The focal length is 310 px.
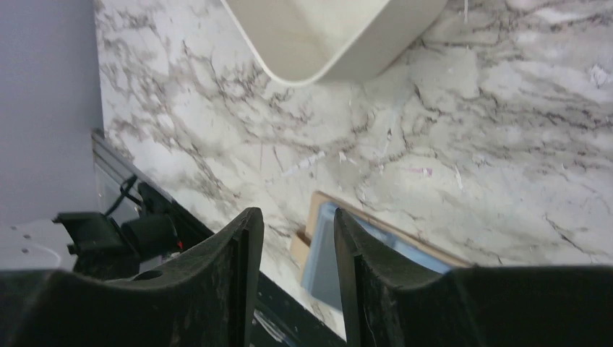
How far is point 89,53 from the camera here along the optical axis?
1.762 feet

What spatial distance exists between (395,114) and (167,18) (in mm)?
303

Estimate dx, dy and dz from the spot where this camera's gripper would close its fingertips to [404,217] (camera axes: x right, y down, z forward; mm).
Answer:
(78, 13, 88)

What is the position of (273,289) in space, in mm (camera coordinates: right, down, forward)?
(-40, 131, 360)

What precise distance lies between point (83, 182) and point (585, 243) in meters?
0.758

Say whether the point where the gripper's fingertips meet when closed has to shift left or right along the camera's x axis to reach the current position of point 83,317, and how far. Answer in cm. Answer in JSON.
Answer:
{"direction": "left", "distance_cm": 2.2}

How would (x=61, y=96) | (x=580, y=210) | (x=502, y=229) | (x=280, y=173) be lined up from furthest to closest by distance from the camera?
(x=61, y=96), (x=280, y=173), (x=502, y=229), (x=580, y=210)

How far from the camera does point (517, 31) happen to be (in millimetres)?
169

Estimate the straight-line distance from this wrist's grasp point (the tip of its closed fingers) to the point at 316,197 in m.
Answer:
0.131

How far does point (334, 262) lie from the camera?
26.7 cm

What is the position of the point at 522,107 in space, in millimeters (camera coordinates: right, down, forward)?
(121, -39, 175)

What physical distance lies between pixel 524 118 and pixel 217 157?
0.297 metres

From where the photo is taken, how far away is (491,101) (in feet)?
0.604

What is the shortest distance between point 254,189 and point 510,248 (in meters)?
0.235

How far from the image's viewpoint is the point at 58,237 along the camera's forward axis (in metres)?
0.340

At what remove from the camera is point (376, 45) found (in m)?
0.166

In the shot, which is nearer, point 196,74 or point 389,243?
point 389,243

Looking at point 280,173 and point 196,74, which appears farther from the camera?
point 196,74

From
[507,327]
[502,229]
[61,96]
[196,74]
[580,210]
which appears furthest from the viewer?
[61,96]

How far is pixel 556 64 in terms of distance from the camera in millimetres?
162

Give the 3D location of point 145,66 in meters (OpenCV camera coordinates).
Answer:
(-0.220, -0.147, 0.421)

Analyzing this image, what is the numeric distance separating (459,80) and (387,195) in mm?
95

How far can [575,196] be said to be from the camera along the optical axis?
170 mm

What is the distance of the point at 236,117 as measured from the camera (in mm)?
329

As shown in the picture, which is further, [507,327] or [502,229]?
[502,229]

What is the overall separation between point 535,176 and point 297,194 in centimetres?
18.7

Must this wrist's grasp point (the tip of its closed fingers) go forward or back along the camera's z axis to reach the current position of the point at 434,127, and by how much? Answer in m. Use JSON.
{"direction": "forward", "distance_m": 0.059}
